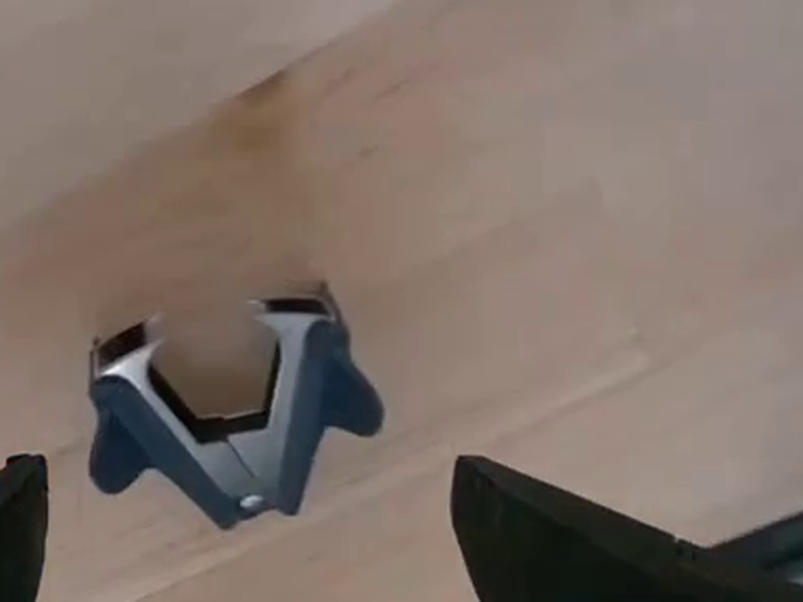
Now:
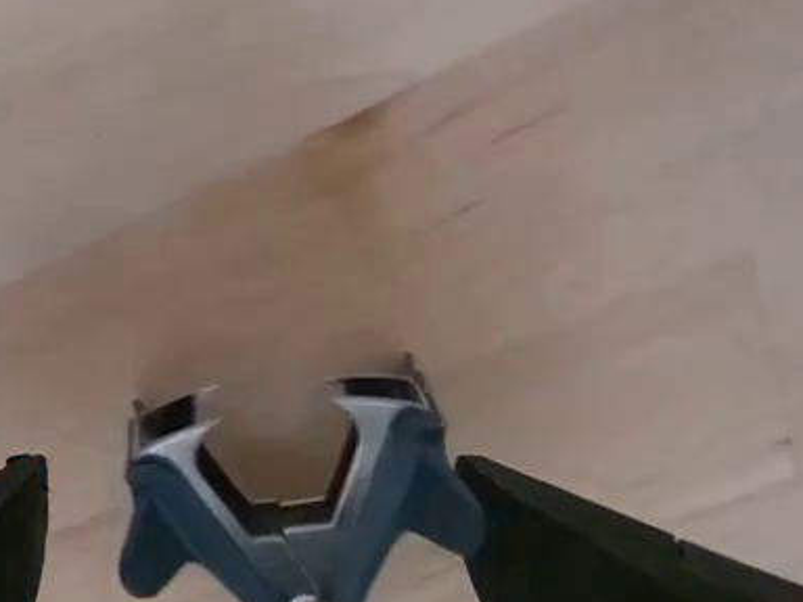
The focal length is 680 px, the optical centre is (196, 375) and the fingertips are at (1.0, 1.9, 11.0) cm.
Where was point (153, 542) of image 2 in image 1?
[117, 447]
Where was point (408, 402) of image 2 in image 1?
[319, 315]
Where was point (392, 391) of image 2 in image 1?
[305, 308]
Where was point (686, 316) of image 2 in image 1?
[548, 237]
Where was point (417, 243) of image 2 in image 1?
[323, 186]
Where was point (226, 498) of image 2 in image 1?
[178, 413]
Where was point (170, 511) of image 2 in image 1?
[130, 422]
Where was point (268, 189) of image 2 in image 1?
[194, 147]
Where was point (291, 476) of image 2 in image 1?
[230, 390]
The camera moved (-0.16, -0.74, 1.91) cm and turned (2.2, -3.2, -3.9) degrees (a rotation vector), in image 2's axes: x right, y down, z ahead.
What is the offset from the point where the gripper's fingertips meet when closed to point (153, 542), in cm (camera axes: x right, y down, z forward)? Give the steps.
Match in image 1: (117, 447)
Lens distortion: small
Corrected for the turn = (117, 447) rotated by (-2.2, 3.2, 3.9) degrees = (149, 469)
Disparity in y = 469 − 542 = -73 px
Pixels from centre = 469 − 375 = 94 px
Depth = (focal length × move down − pixels from centre × move ahead) ÷ disparity = (680 × (-0.74) − 94 × 1.91) ÷ (-73) = (-503.2 − 179.54) ÷ (-73) = -682.74 ÷ (-73) = 9.4 cm
Right of the camera = (x − centre x) × depth ÷ focal length = (153 − 196) × 9.4 ÷ 680 = -0.6 cm
Down from the camera = (y − centre y) × depth ÷ focal length = (542 − 375) × 9.4 ÷ 680 = 2.3 cm
Offset = (right, down, depth) − fingertips = (-0.6, 2.3, 9.4) − (1.0, 1.9, 11.0) = (-1.6, 0.4, -1.6) cm
If I closed now, would that point be between the fingertips? yes
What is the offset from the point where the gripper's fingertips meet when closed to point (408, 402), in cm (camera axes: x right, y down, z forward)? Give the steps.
Match in image 1: (319, 315)
Lens distortion: small
Corrected for the turn = (319, 315) rotated by (-2.2, 3.2, 3.9) degrees = (361, 351)
Disparity in y = 351 − 402 = -51 px
Pixels from centre = 351 − 375 = -24 px
Depth = (focal length × move down − pixels from centre × move ahead) ÷ disparity = (680 × (-0.74) − (-24) × 1.91) ÷ (-51) = (-503.2 − (-45.84)) ÷ (-51) = -457.36 ÷ (-51) = 9.0 cm
Right of the camera = (x − centre x) × depth ÷ focal length = (408 − 196) × 9.0 ÷ 680 = 2.8 cm
Down from the camera = (y − centre y) × depth ÷ focal length = (402 − 375) × 9.0 ÷ 680 = 0.4 cm
Offset = (right, down, depth) − fingertips = (2.8, 0.4, 9.0) − (1.0, 1.9, 11.0) = (1.8, -1.5, -2.0) cm
If I closed now, would that point be between the fingertips? no
